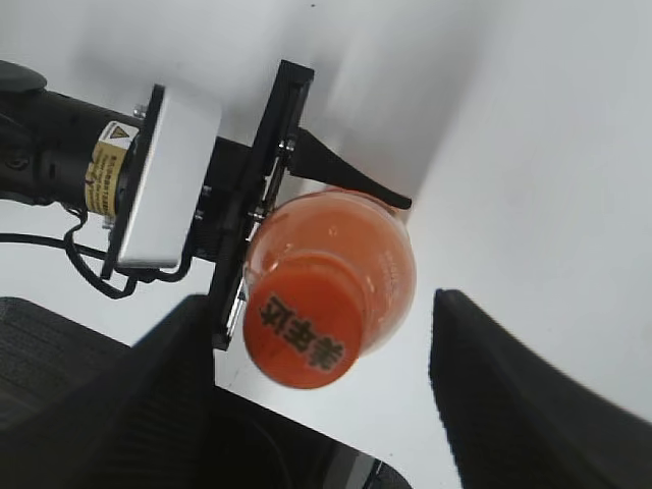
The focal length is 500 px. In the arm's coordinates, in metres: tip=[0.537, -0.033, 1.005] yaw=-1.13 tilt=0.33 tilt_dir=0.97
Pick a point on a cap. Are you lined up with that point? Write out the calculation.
Cap: pixel (307, 324)
Where the gripper would land: (323, 330)
Offset right in the image ≈ -0.003 m
Offset up in the image ≈ 0.003 m
Image right, in the arm's axes = (cos(yaw), sin(yaw)) = (cos(-1.13), sin(-1.13)) = (0.427, -0.904)
Image up, in the arm's axes = (-sin(yaw), cos(yaw)) = (0.904, 0.427)
Move = offset right × image right + offset up × image up = -0.003 × (0.427, -0.904) + 0.003 × (0.904, 0.427) = (0.001, 0.004) m
Goal = tip + move = (0.537, -0.033) + (0.001, 0.004) = (0.538, -0.029) m
Distance to move = √(0.001² + 0.004²) = 0.004 m
Lined up (within 0.02 m)? 0.004 < 0.02, so yes
